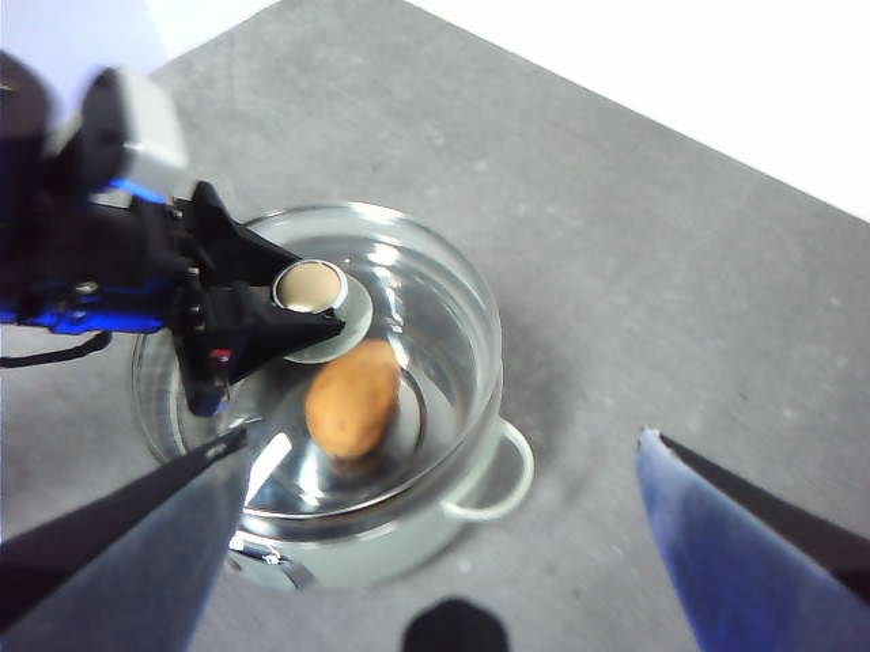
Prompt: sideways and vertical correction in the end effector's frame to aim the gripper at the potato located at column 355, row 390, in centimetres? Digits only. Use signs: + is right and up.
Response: (-6.4, -13.1)

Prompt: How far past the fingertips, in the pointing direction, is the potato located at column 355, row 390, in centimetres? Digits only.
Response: 27.8

